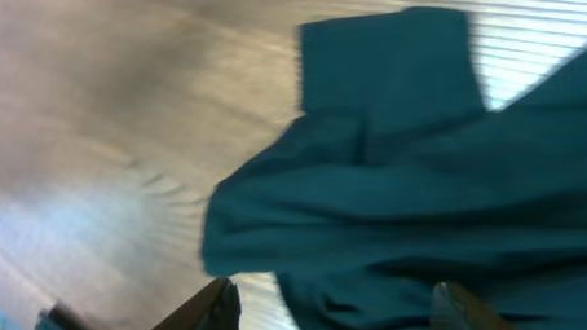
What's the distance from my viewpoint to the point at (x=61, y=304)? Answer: 520mm
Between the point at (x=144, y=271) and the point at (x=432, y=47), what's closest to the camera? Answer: the point at (x=432, y=47)
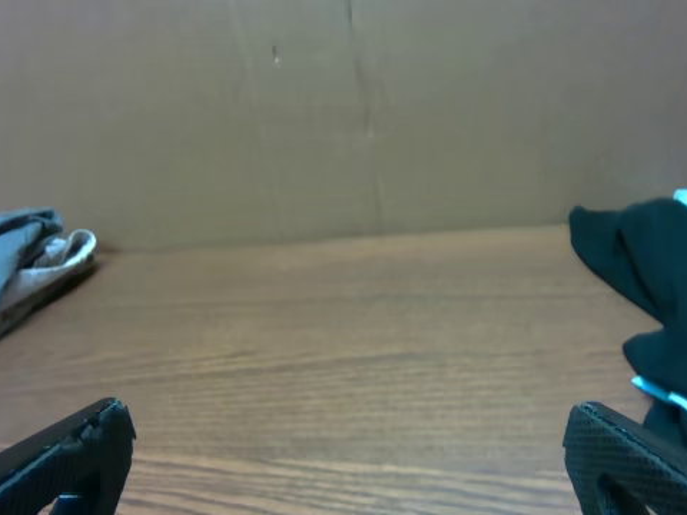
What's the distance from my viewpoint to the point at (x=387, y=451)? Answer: 316mm
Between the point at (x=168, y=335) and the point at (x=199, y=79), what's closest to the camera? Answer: the point at (x=168, y=335)
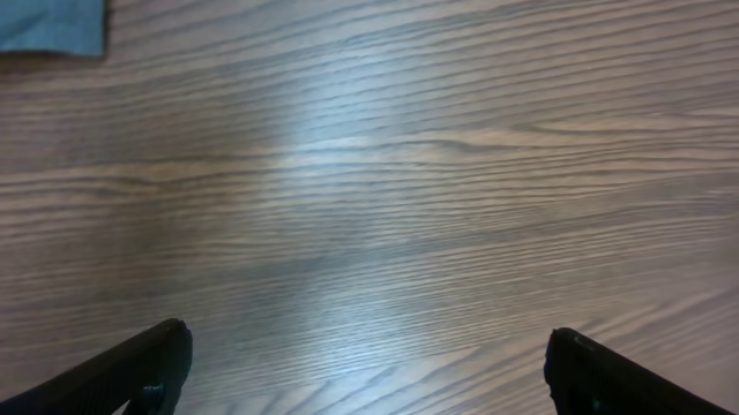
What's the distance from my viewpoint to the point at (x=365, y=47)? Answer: 228mm
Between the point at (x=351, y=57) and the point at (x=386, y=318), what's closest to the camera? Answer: the point at (x=351, y=57)
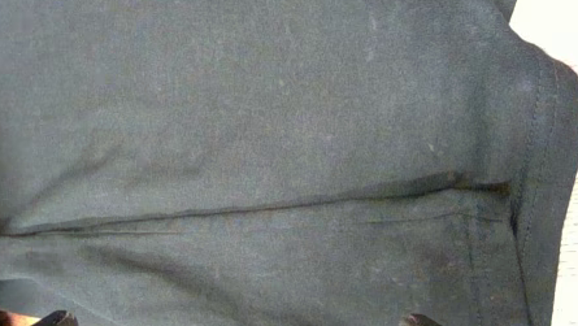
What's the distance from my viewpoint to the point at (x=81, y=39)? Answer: 252mm
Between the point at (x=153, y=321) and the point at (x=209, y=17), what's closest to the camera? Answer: the point at (x=209, y=17)
